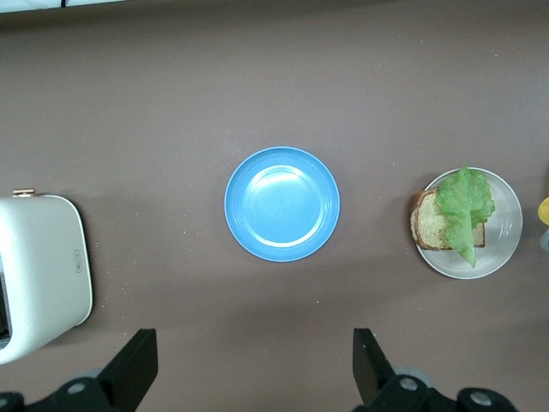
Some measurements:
1. The blue plate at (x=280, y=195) — how far ahead of the fingertips along the approach axis?
43.2 cm.
2. How far is the white toaster from my fingertips?
44.1 cm.
3. How far to the left or right of where the gripper is pointing is the blue plate?
Right: 1.6 cm.
4. Using the camera on my hand, how far up or down is the blue plate from where I point?
Up: 5.0 cm.
